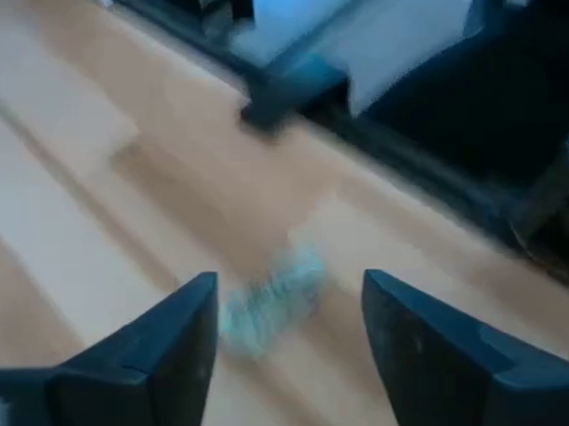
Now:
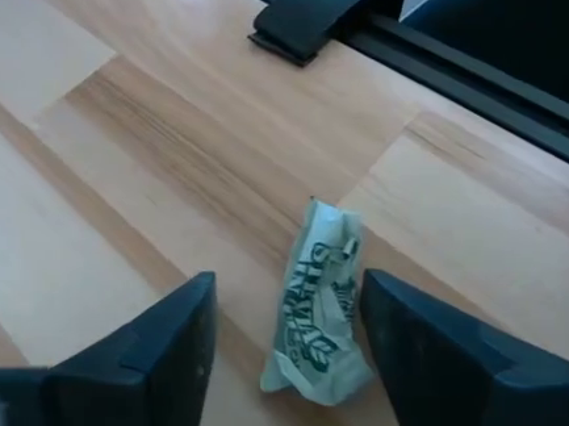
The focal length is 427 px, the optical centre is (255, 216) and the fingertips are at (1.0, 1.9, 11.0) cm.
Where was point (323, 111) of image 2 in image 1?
[282, 174]
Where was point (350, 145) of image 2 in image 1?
[297, 197]
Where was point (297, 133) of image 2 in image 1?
[263, 188]
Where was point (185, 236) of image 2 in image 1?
[186, 259]
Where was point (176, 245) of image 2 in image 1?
[180, 265]
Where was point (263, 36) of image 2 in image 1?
[246, 121]
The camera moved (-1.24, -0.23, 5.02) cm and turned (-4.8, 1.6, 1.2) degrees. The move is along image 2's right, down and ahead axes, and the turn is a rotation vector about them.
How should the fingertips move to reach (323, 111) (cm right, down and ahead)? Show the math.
Match in image 1: (282, 174)
Lens distortion: small
Without the rotation = (282, 174) rotated by (4.8, -1.6, -1.2) degrees = (269, 137)
Disparity in x = 269 - 323 = -54 px
Pixels from centre = 269 - 255 = 14 px
Depth = (focal length × move right - pixels from centre × move ahead) / disparity = (427 × (-1.24) - 14 × 5.02) / (-54) = (-529.48 - 70.28) / (-54) = -599.76 / (-54) = 11.1 cm
Right of the camera = (x - centre x) × depth / focal length = (323 - 255) × 11.1 / 427 = 1.8 cm
Down from the camera = (y - centre y) × depth / focal length = (111 - 216) × 11.1 / 427 = -2.7 cm
From the fingertips = (right, down, depth) - fingertips = (1.8, -2.7, 11.1) - (1.0, 1.9, 11.0) = (0.8, -4.6, 0.1) cm
Between the fingers? no
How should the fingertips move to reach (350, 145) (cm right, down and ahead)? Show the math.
Match in image 1: (297, 197)
Lens distortion: small
Without the rotation = (297, 197) rotated by (4.8, -1.6, -1.2) degrees = (284, 160)
Disparity in x = 284 - 350 = -66 px
Pixels from centre = 284 - 255 = 29 px
Depth = (focal length × move right - pixels from centre × move ahead) / disparity = (427 × (-1.24) - 29 × 5.02) / (-66) = (-529.48 - 145.58) / (-66) = -675.06 / (-66) = 10.2 cm
Right of the camera = (x - centre x) × depth / focal length = (350 - 255) × 10.2 / 427 = 2.3 cm
Down from the camera = (y - centre y) × depth / focal length = (145 - 216) × 10.2 / 427 = -1.7 cm
From the fingertips = (right, down, depth) - fingertips = (2.3, -1.7, 10.2) - (1.0, 1.9, 11.0) = (1.3, -3.6, -0.8) cm
Between the fingers? no
